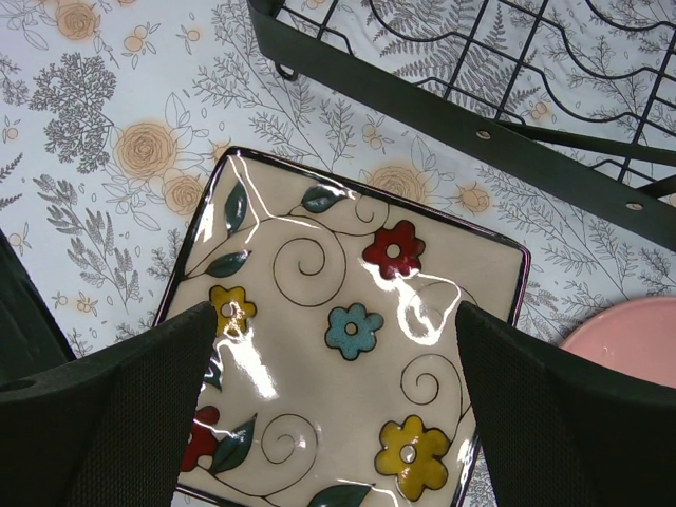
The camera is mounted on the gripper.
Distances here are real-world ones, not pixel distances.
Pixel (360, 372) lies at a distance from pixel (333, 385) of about 0.019 m.
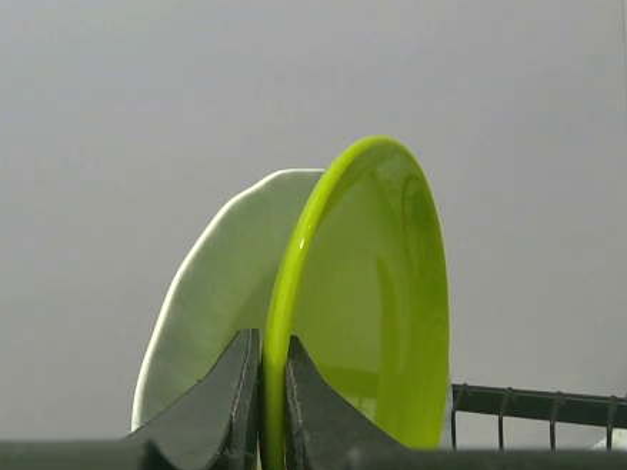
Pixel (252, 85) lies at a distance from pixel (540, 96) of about 0.254 m.
